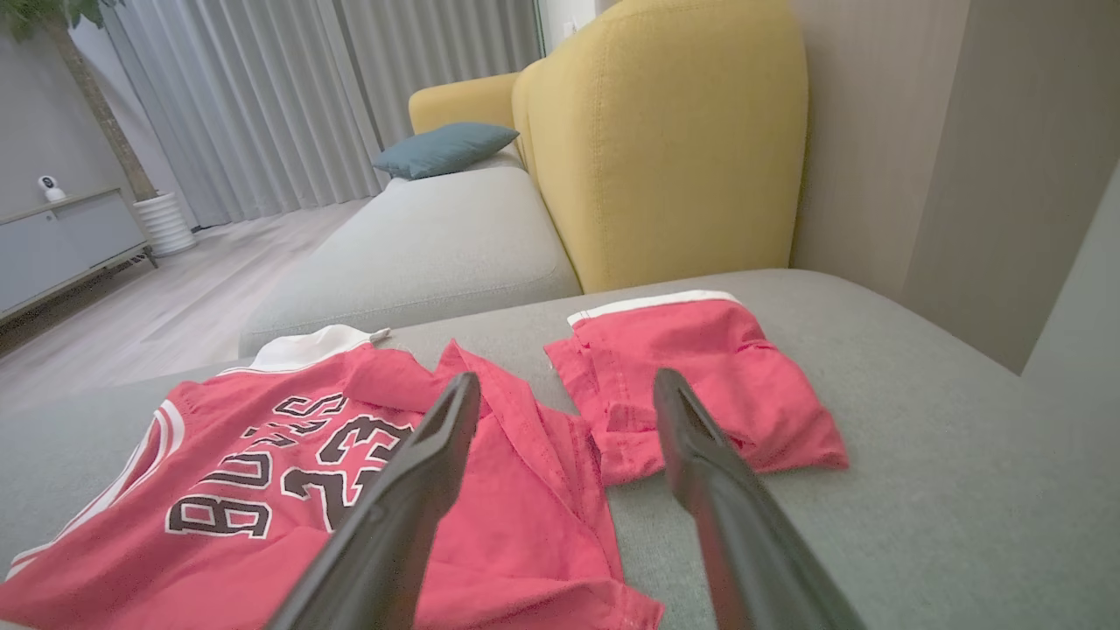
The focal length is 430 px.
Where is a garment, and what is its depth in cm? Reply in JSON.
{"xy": [689, 331], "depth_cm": 31.5}
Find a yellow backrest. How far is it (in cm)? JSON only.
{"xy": [659, 106], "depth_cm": 51.0}
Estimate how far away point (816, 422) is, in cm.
25.1
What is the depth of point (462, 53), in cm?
319.7
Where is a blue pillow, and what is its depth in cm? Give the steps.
Position in the image: (444, 150)
Opposite edges: (382, 170), (510, 129)
Size in the image = √((510 - 382)² + (170 - 129)²) = 134 px
Physical size ≈ 54.3 cm
Distance = focal length × physical size / size in the image = 430 × 54.3 / 134 = 174.2 cm
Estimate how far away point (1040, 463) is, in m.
0.236
